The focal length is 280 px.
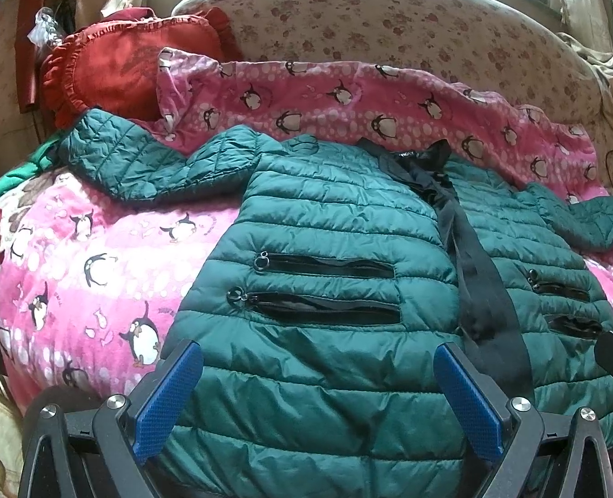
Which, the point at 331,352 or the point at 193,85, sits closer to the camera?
the point at 331,352

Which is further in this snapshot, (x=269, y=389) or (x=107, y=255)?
(x=107, y=255)

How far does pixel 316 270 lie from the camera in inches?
8.59

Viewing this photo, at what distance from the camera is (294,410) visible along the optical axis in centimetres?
14.4

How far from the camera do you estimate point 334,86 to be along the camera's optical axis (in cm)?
49.9

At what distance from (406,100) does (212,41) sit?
45.2 centimetres

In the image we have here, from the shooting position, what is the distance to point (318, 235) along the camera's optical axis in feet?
0.808

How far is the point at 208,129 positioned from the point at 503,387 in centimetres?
60.3

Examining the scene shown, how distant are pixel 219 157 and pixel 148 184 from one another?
0.121 m

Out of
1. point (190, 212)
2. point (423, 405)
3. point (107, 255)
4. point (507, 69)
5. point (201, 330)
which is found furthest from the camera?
point (507, 69)

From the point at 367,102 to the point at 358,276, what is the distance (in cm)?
42.5

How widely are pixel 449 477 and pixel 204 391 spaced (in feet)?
0.531

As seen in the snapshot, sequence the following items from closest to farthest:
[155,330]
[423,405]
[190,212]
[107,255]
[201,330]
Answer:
1. [423,405]
2. [201,330]
3. [155,330]
4. [107,255]
5. [190,212]

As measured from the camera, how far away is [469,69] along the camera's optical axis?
45.0 centimetres

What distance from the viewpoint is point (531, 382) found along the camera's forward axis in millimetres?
138

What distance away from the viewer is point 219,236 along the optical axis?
28.1 centimetres

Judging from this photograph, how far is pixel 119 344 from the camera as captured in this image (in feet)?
0.655

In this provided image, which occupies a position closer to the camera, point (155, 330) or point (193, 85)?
point (155, 330)

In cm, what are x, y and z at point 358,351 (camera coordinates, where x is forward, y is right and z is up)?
(16.0, 3.1, -6.2)

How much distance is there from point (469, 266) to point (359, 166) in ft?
0.730

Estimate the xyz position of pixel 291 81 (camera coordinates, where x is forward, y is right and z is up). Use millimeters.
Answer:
(495, -33, 340)

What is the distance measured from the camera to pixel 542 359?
0.147 meters

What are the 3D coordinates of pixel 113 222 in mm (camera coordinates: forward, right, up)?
(341, -284, 44)
